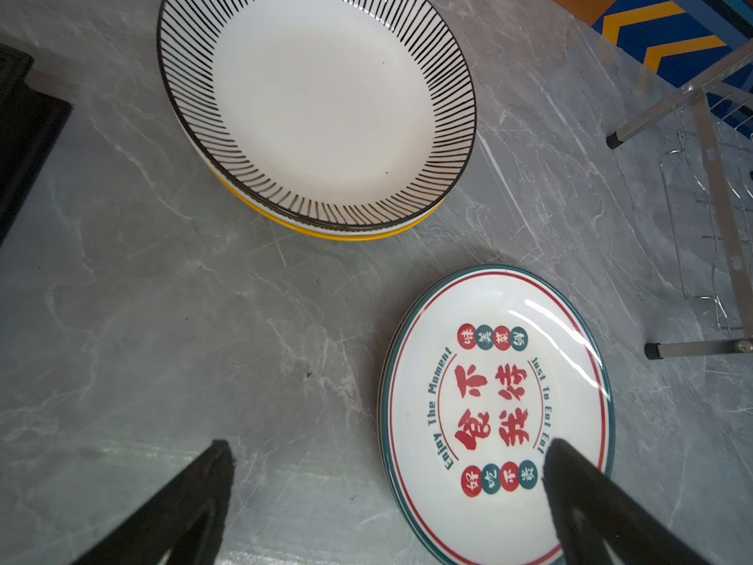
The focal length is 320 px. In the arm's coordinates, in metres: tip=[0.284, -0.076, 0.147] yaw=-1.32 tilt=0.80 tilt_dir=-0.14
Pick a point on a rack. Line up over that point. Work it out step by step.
Rack: at (728, 231)
Where the gripper would land: (320, 406)
Error right in the picture ≈ 0.334 m
Error up in the picture ≈ 0.128 m
Picture right, in the arm's axes = (cos(yaw), sin(yaw)) = (cos(-1.32), sin(-1.32)) = (0.248, -0.969)
Picture up, in the arm's axes = (-sin(yaw), cos(yaw)) = (0.969, 0.248)
Move = error right × picture right + error up × picture up = 0.334 × (0.248, -0.969) + 0.128 × (0.969, 0.248) = (0.207, -0.292) m
Target = tip + move = (0.284, -0.076) + (0.207, -0.292) = (0.491, -0.368) m
Distance to move = √(0.207² + (-0.292)²) = 0.358 m
Lined up to begin with (within 0.02 m)? 0.358 ≥ 0.02, so no
